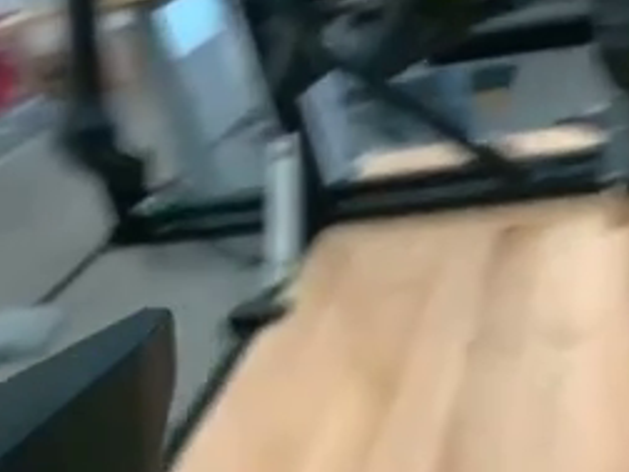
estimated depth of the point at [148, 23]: 266.7 cm.
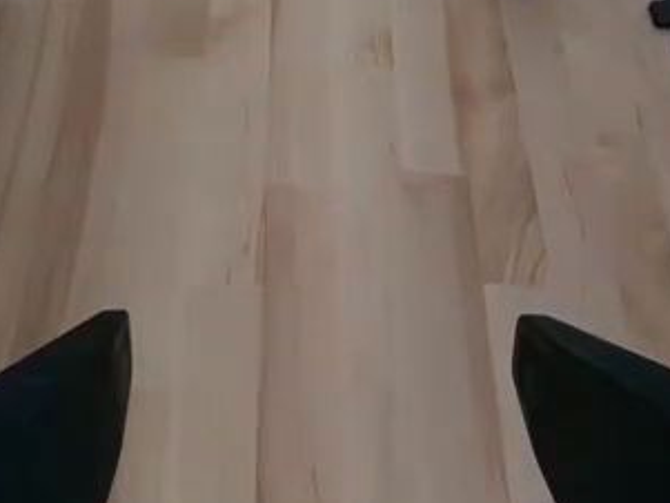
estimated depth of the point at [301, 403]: 40.7 cm.
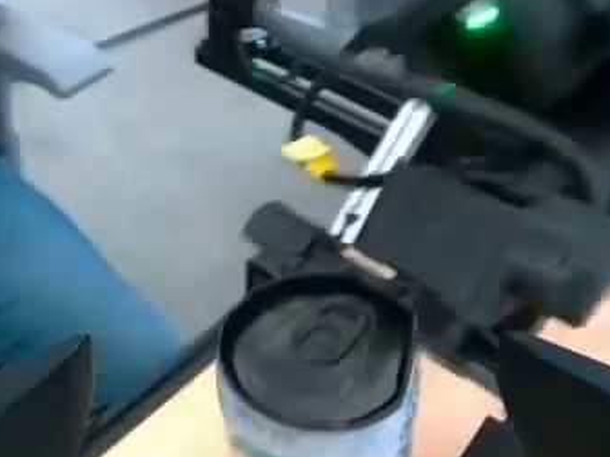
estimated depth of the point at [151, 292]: 145.5 cm.
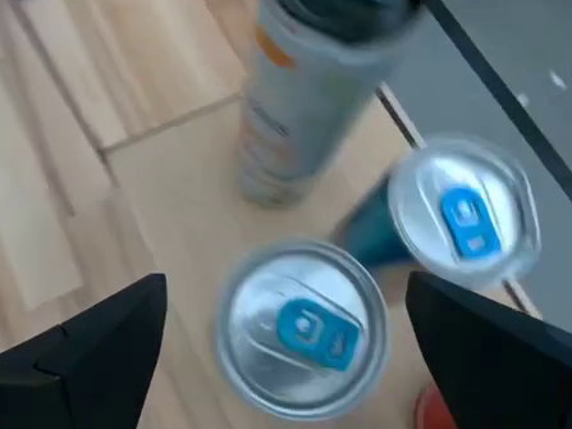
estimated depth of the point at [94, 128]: 31.5 cm.
